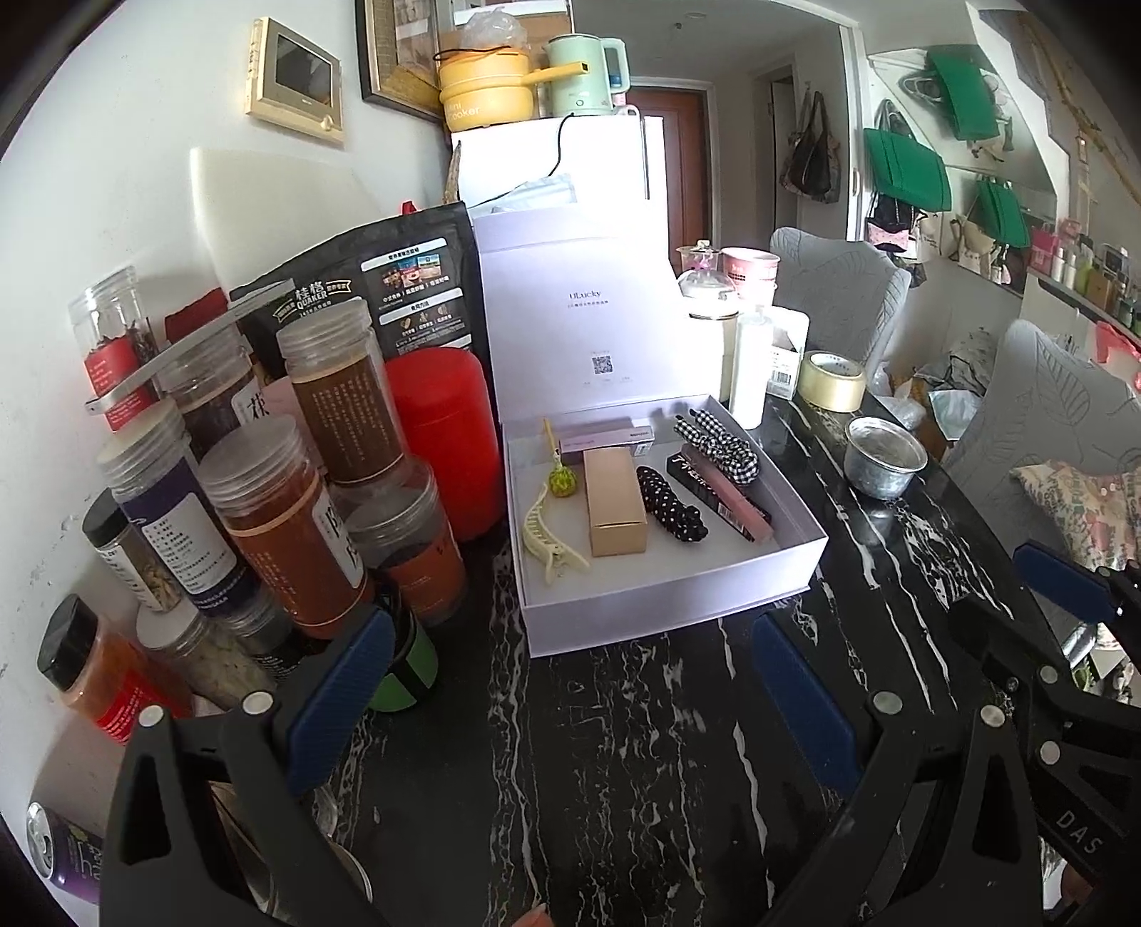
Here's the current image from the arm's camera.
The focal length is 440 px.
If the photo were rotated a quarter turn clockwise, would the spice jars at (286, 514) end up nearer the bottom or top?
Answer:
Top.
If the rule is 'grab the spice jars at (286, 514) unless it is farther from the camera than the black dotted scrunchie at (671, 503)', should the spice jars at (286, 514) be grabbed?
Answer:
Yes.
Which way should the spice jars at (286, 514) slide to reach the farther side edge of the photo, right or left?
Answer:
Right.
